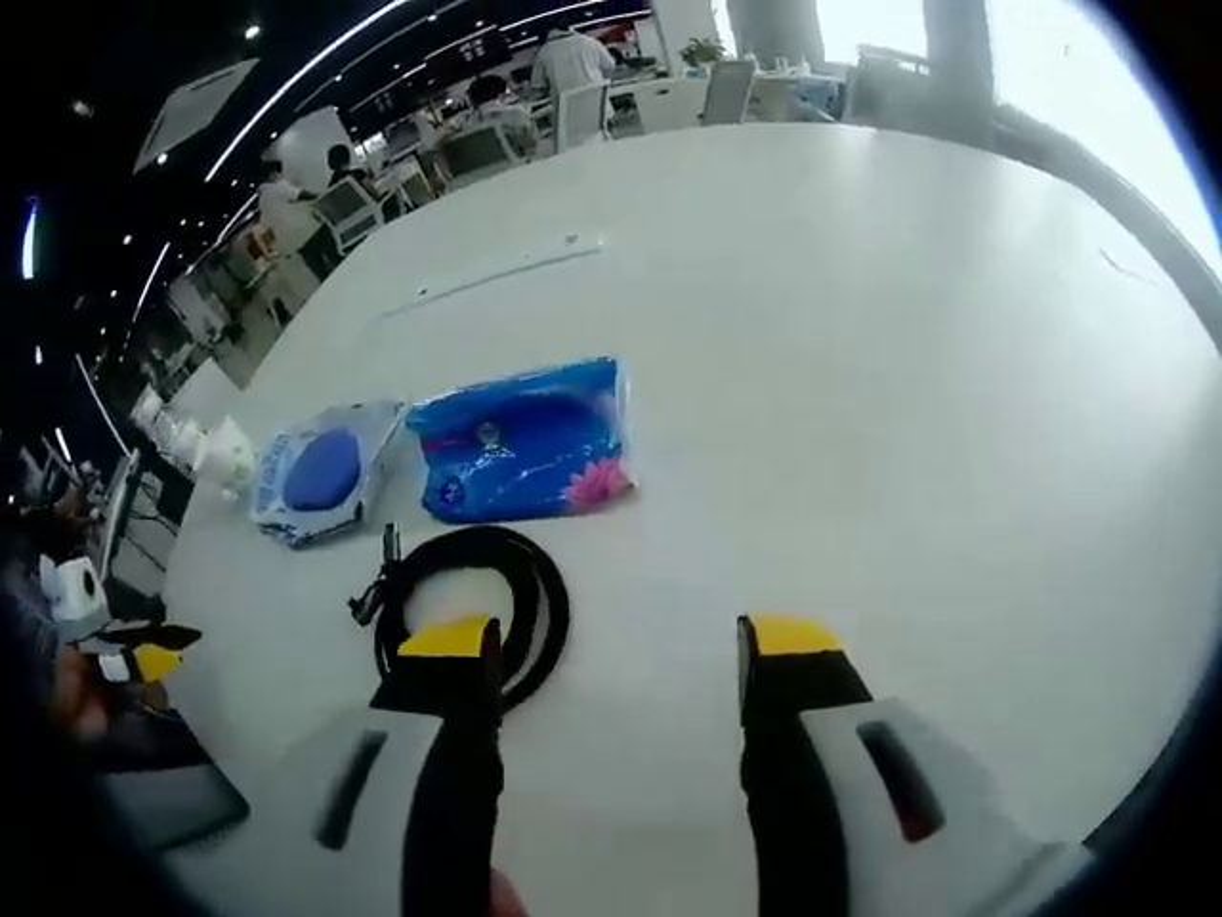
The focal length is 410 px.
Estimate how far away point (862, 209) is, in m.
0.329
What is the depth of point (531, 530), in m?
0.208
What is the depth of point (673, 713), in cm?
13.9
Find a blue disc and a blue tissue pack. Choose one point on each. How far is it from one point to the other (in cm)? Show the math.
Blue disc: pixel (325, 472), depth ~ 26.5 cm
Blue tissue pack: pixel (520, 447), depth ~ 22.0 cm
Offset in the image plane ~ 18.5 cm
Depth offset = 26.5 - 22.0 = 4.5 cm
Distance = sqrt(offset in the image plane**2 + depth offset**2) = sqrt(18.5**2 + 4.5**2) = 19.0 cm
